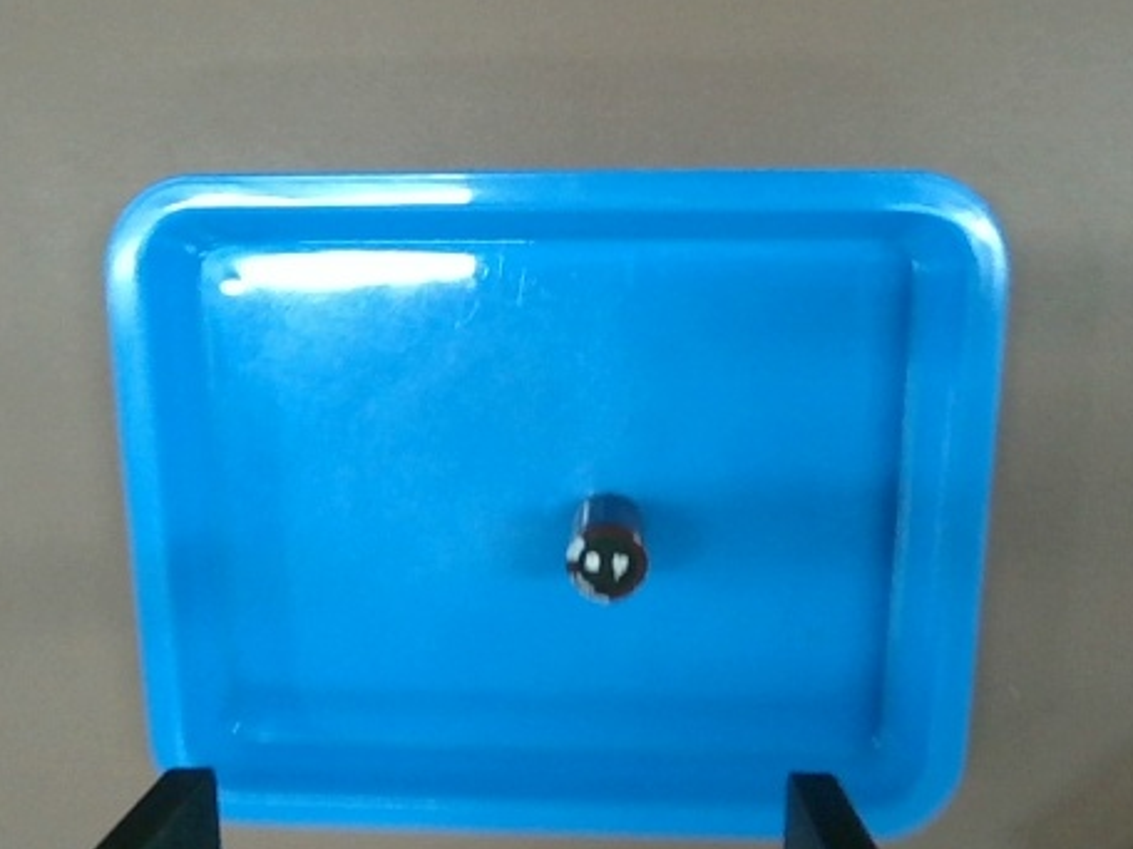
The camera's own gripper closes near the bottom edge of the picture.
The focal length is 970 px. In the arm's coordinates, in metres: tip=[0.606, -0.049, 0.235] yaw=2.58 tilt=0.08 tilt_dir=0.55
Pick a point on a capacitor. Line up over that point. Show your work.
Capacitor: pixel (605, 549)
Where the gripper would land: (558, 518)
Offset right in the picture ≈ 0.019 m
Offset up in the picture ≈ -0.001 m
Picture right, in the arm's axes = (cos(yaw), sin(yaw)) = (cos(2.58), sin(2.58)) = (-0.846, 0.533)
Picture up, in the arm's axes = (-sin(yaw), cos(yaw)) = (-0.533, -0.846)
Move = offset right × picture right + offset up × picture up = 0.019 × (-0.846, 0.533) + (-0.001) × (-0.533, -0.846) = (-0.016, 0.011) m
New position = tip + move = (0.606, -0.049) + (-0.016, 0.011) = (0.590, -0.038) m
Length of the move = √((-0.016)² + 0.011²) = 0.019 m
Already lined up (within 0.02 m)? 0.019 < 0.02, so yes
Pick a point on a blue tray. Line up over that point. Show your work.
Blue tray: pixel (160, 480)
Where the gripper would land: (558, 518)
Offset right in the picture ≈ -0.156 m
Offset up in the picture ≈ 0.022 m
Picture right, in the arm's axes = (cos(yaw), sin(yaw)) = (cos(2.58), sin(2.58)) = (-0.846, 0.533)
Picture up, in the arm's axes = (-sin(yaw), cos(yaw)) = (-0.533, -0.846)
Move = offset right × picture right + offset up × picture up = -0.156 × (-0.846, 0.533) + 0.022 × (-0.533, -0.846) = (0.120, -0.102) m
New position = tip + move = (0.606, -0.049) + (0.120, -0.102) = (0.726, -0.151) m
Length of the move = √(0.120² + (-0.102)²) = 0.157 m
Already lined up (within 0.02 m)? 0.157 ≥ 0.02, so no
